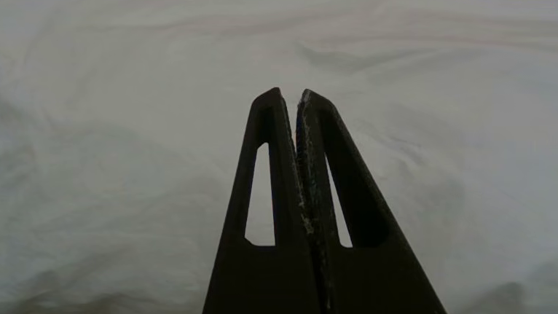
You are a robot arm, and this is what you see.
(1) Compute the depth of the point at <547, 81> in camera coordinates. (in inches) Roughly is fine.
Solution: 13 in
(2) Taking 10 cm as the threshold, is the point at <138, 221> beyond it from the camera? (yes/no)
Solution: yes
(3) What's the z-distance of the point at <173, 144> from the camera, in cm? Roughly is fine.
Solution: 32 cm
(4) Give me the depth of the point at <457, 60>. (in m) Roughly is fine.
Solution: 0.36 m
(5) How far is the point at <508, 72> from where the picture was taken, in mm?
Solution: 345 mm
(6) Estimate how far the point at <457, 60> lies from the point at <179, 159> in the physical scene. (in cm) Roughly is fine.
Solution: 22 cm
